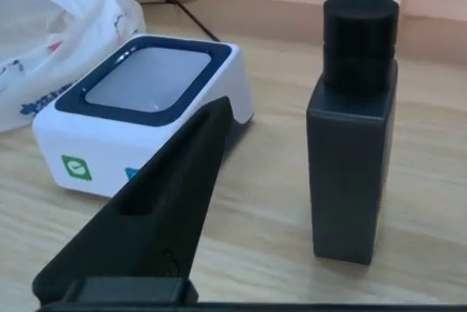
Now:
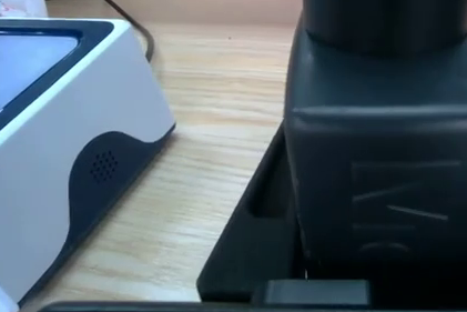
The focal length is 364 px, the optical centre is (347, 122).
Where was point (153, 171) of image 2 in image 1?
[241, 143]
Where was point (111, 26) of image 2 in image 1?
[230, 48]
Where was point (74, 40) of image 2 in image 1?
[209, 56]
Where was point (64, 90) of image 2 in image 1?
[212, 88]
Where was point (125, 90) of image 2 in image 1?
[235, 89]
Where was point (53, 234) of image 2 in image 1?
hidden
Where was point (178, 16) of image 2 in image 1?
[238, 28]
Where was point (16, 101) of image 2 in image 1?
[189, 93]
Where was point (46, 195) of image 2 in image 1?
hidden
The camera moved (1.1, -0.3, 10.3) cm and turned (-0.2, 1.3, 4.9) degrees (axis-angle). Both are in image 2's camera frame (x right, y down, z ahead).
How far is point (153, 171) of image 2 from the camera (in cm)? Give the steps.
Match in image 1: (241, 143)
Lens distortion: small
Without the rotation = (241, 143) rotated by (0.2, -1.3, -4.9) degrees = (234, 151)
Disparity in x = 234 − 153 = 81 px
Pixels from centre = 234 − 347 = -113 px
Depth = (focal length × move right − pixels from centre × move ahead) / disparity = (364 × 1.1 − (-113) × 10.3) / 81 = (400.4 − (-1163.9)) / 81 = 1564.3 / 81 = 19.3 cm
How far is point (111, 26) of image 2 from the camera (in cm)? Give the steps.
Match in image 1: (230, 48)
Lens distortion: small
Without the rotation = (230, 48) rotated by (0.2, -1.3, -4.9) degrees = (215, 57)
Disparity in x = 215 − 111 = 104 px
Pixels from centre = 215 − 347 = -132 px
Depth = (focal length × move right − pixels from centre × move ahead) / disparity = (364 × 1.1 − (-132) × 10.3) / 104 = (400.4 − (-1359.6)) / 104 = 1760 / 104 = 16.9 cm
